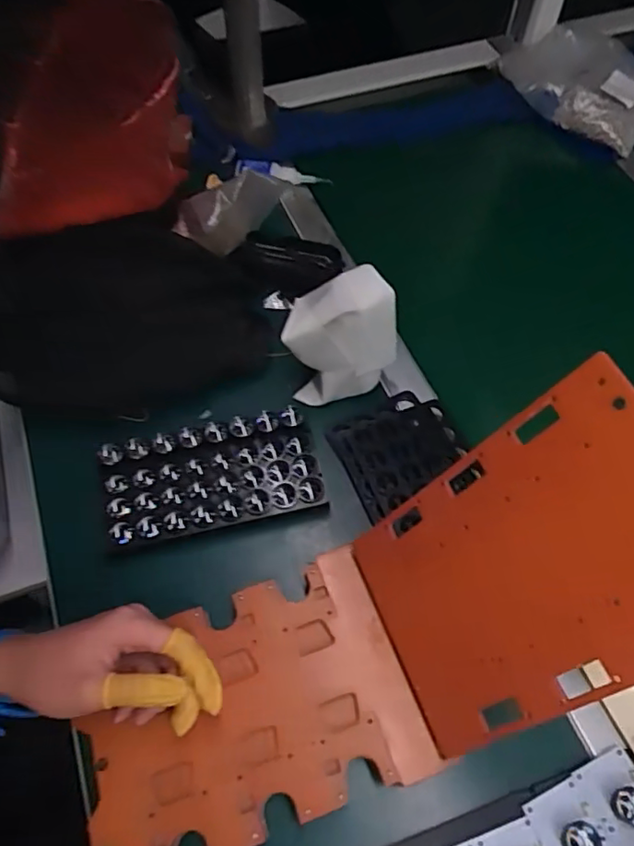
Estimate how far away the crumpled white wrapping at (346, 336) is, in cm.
55.2
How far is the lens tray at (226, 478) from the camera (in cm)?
52.5
